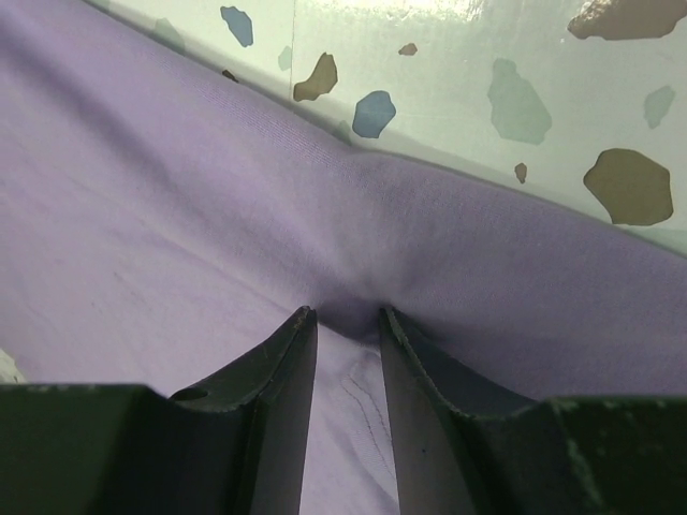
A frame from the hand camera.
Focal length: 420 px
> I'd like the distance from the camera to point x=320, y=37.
12.5 cm
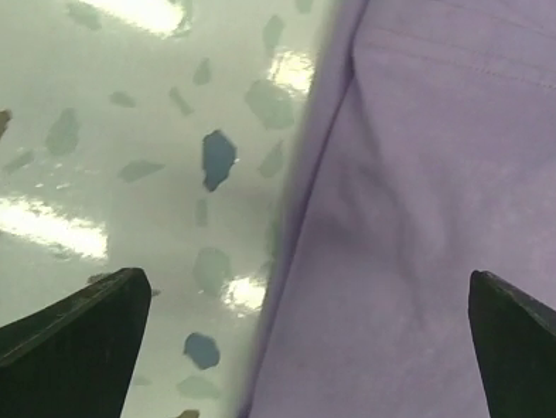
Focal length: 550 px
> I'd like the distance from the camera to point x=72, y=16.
18.8 cm
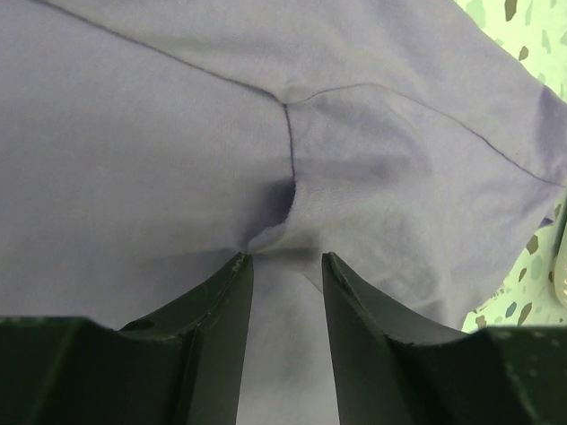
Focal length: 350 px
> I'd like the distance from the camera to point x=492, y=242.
24.7 cm
